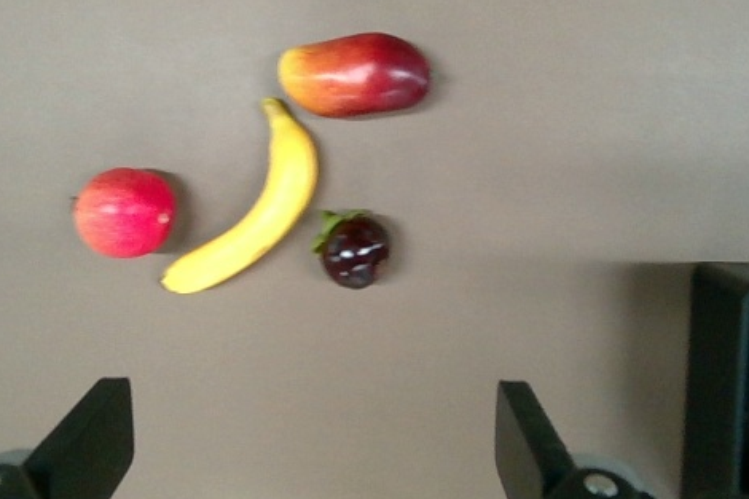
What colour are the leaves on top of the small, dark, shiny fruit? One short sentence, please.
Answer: The leaves are green.
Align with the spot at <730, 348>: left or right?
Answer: It's right for the spot at <730, 348>.
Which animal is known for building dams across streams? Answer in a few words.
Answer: The beaver.
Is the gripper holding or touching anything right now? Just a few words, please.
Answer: No, nothing at all.
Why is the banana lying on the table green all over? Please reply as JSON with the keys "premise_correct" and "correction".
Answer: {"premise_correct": false, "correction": "The banana isn't green; it is yellow."}
